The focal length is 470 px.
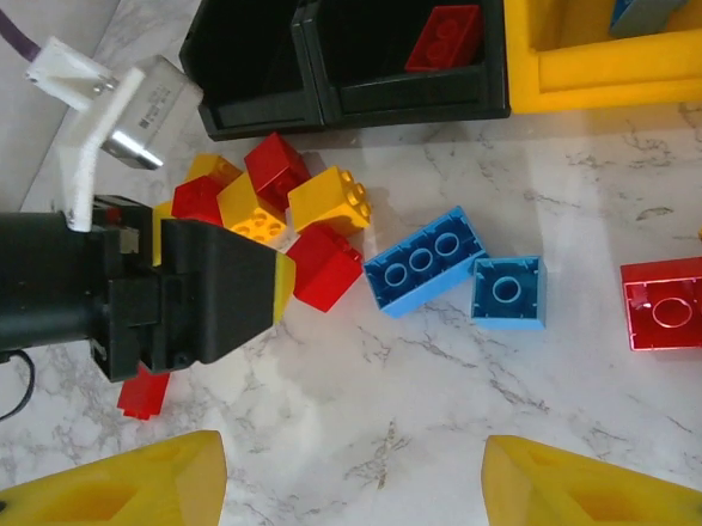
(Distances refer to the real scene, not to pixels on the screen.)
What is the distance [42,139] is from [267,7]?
0.465 meters

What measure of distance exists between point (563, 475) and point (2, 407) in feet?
1.799

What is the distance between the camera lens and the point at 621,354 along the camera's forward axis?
0.684 ft

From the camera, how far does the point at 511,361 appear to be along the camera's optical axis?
0.231 meters

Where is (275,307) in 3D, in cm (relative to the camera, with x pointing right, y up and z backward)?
(-3.5, -2.1, -22.0)

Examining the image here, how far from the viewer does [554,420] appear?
21.2cm

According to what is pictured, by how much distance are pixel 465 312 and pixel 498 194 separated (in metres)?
0.071

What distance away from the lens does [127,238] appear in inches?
7.05

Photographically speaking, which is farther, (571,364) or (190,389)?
(190,389)

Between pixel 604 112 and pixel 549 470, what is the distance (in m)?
0.238

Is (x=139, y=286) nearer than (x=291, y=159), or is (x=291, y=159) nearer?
(x=139, y=286)

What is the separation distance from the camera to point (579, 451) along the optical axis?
0.203 metres

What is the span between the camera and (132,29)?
24.57 inches

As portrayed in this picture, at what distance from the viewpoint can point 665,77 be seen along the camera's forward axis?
209 mm

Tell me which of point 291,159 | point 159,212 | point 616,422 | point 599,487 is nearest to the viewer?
point 599,487

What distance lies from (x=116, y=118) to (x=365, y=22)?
204mm

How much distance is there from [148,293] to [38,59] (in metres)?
0.111

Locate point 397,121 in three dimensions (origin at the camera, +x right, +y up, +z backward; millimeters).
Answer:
(29, 87, -291)

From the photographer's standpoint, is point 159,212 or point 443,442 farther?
point 159,212

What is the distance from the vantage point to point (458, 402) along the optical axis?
9.33 inches

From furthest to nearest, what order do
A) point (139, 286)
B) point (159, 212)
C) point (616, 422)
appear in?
point (159, 212), point (616, 422), point (139, 286)

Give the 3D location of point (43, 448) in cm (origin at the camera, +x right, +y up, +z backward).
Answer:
(-26.5, -16.1, -39.8)

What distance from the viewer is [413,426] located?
0.802 ft
